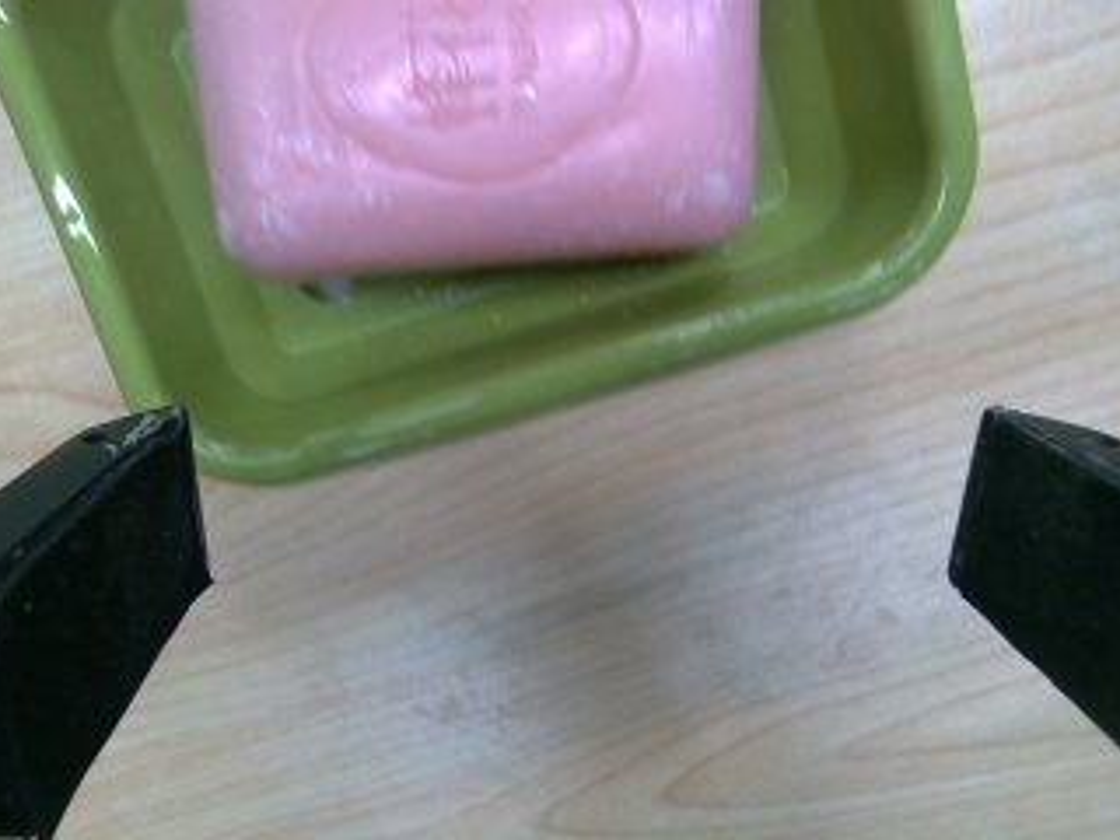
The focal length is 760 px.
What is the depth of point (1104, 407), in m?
0.147
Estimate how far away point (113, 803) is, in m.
0.174
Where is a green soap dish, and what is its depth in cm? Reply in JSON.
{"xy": [334, 379], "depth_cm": 13.6}
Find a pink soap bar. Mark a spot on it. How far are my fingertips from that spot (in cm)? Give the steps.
Where the fingertips would meet: pixel (565, 434), depth: about 11.2 cm
Pink soap bar: pixel (442, 131), depth: about 10.0 cm
Forward = object depth - fingertip depth = 10.0 - 11.2 = -1.2 cm
Right of the fingertips: about -1.7 cm
Down from the fingertips: about -4.0 cm
Distance = sqrt(forward^2 + right^2 + down^2) = sqrt((-1.2)^2 + (-1.7)^2 + (-4.0)^2) = 4.5 cm
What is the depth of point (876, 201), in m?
0.114
